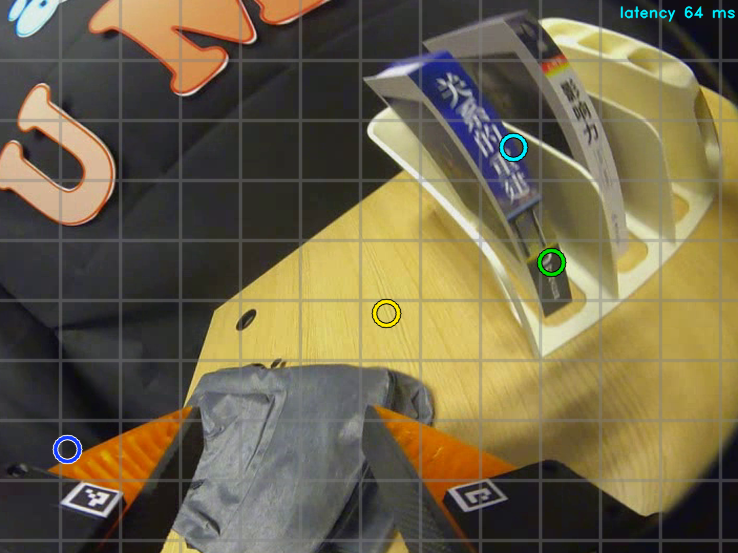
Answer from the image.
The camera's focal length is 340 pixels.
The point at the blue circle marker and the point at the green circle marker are 1118mm apart.
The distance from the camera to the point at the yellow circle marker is 427mm.
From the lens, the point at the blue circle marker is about 519mm away.
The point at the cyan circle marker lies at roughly 172mm from the camera.
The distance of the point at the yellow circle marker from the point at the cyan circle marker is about 296mm.
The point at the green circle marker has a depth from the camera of 220mm.
